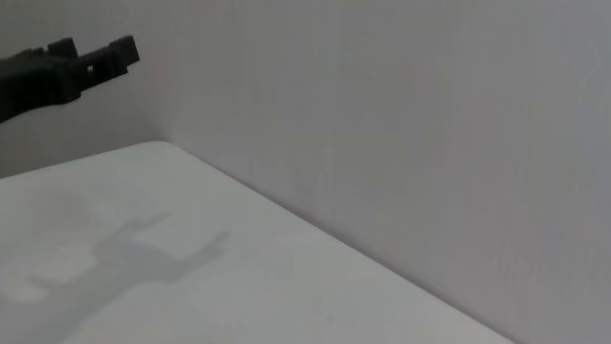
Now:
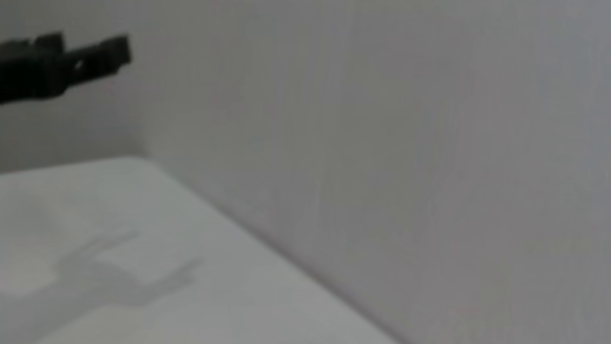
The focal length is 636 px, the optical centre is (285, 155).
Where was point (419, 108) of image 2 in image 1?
[418, 67]
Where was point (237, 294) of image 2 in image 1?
[265, 261]
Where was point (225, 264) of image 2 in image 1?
[252, 235]
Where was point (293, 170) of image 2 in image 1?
[306, 140]
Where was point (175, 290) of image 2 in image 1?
[206, 263]
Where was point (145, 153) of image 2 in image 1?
[167, 139]
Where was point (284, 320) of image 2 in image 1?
[311, 280]
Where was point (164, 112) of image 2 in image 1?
[180, 97]
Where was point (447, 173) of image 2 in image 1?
[450, 127]
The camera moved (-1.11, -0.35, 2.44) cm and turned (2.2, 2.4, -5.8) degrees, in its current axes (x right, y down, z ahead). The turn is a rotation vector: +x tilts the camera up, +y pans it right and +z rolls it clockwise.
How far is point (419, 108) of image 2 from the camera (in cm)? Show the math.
Match in image 1: (418, 67)
Lens distortion: small
With the camera's turn undone = (418, 67) rotated by (-2.2, -2.4, 5.8) degrees = (397, 105)
Parallax in x = 397 − 419 = -22 px
Pixels from centre = 397 − 285 = 112 px
Depth = (focal length × move right − pixels from centre × move ahead) ÷ parallax = (636 × (-1.11) − 112 × 2.44) ÷ (-22) = (-705.96 − 273.28) ÷ (-22) = -979.24 ÷ (-22) = 44.5 cm
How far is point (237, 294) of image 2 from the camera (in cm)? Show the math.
Match in image 1: (265, 261)
Lens distortion: small
With the camera's turn undone = (265, 261) rotated by (-2.2, -2.4, 5.8) degrees = (226, 283)
Parallax in x = 226 − 237 = -11 px
Pixels from centre = 226 − 285 = -59 px
Depth = (focal length × move right − pixels from centre × move ahead) ÷ parallax = (636 × (-1.11) − (-59) × 2.44) ÷ (-11) = (-705.96 − (-143.96)) ÷ (-11) = -562 ÷ (-11) = 51.1 cm
